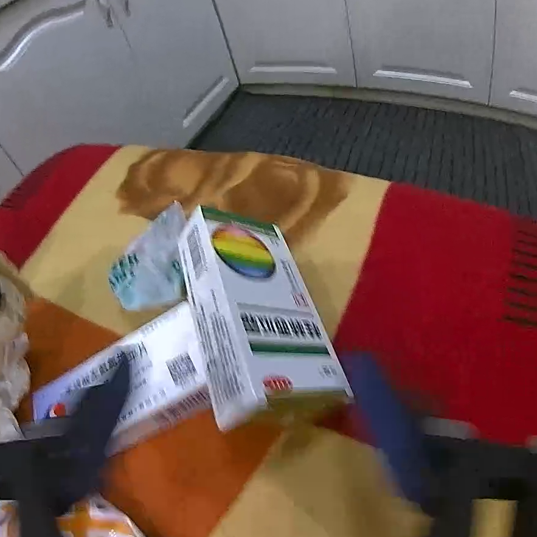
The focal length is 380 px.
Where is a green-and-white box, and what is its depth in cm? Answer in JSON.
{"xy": [267, 348], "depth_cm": 13.7}
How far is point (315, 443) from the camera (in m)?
0.148
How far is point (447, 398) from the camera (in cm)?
14.2
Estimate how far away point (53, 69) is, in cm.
67.0
